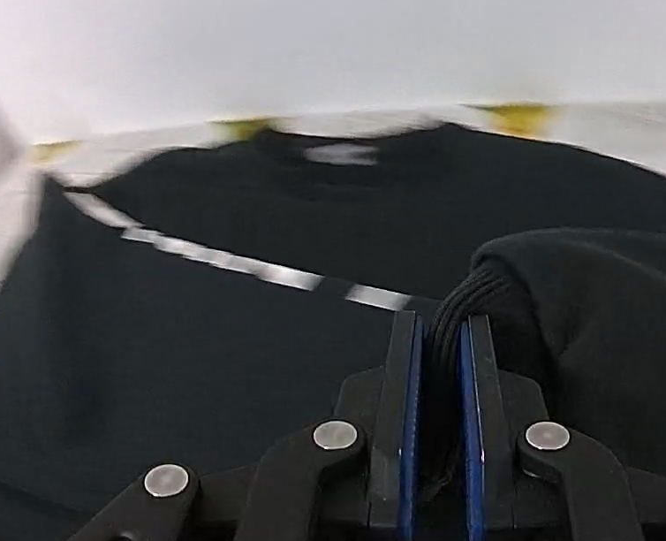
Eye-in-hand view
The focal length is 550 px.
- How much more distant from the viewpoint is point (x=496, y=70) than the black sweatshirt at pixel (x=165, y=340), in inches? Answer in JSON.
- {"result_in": 3.8}
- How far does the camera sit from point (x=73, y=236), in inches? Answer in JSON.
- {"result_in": 16.2}
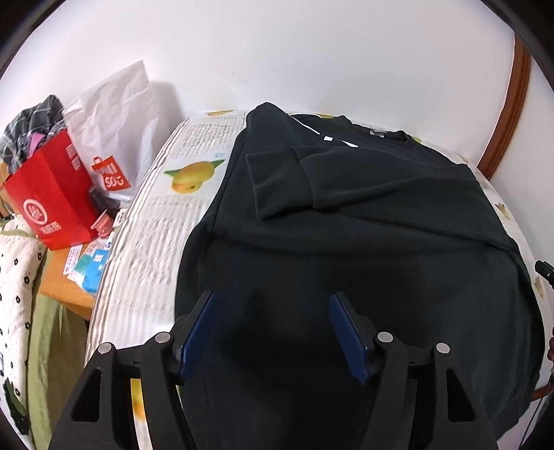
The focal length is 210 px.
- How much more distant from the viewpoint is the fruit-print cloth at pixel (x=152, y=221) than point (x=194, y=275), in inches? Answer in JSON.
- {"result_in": 1.6}
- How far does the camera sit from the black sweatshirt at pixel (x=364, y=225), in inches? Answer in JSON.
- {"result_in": 8.5}
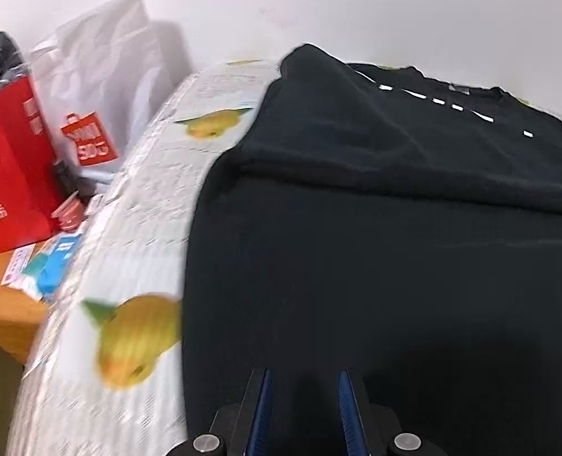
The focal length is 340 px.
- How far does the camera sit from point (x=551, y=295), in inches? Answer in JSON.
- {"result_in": 6.3}
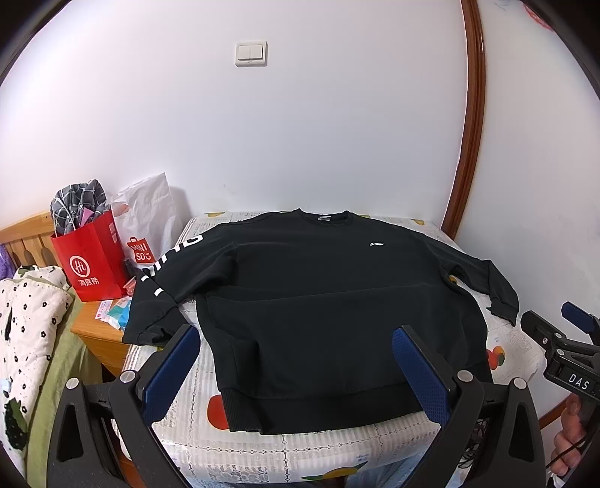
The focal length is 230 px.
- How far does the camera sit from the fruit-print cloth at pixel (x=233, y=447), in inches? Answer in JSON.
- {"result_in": 8.0}
